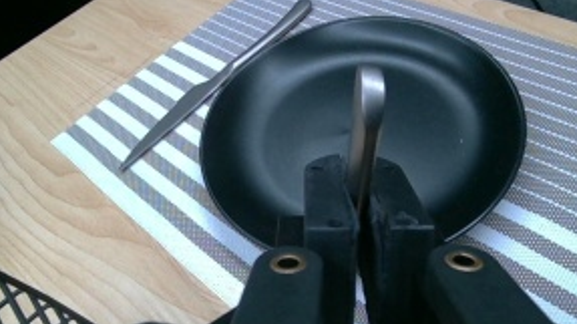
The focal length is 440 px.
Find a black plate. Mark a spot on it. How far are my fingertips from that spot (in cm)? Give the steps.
Where the fingertips would meet: pixel (347, 186), depth ≈ 11.2 cm
Black plate: pixel (280, 117), depth ≈ 32.5 cm
Forward = object depth - fingertip depth = 32.5 - 11.2 = 21.3 cm
Right of the fingertips ≈ -3.3 cm
Down from the fingertips ≈ -3.8 cm
Distance = √(forward² + right² + down²) = √(21.3² + (-3.3)² + (-3.8)²) = 21.9 cm
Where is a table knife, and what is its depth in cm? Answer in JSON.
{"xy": [194, 97], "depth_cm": 36.5}
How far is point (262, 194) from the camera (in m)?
0.285
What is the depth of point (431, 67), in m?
0.323
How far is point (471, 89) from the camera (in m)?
0.302
